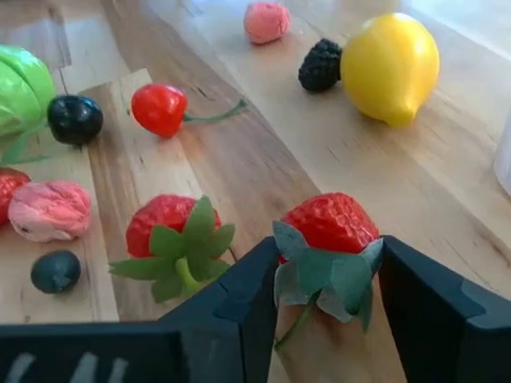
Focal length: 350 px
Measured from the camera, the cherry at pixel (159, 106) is 164mm away.
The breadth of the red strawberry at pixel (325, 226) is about 20mm.
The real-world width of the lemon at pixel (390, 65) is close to 43mm.
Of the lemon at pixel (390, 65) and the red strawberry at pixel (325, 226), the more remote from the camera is the lemon.
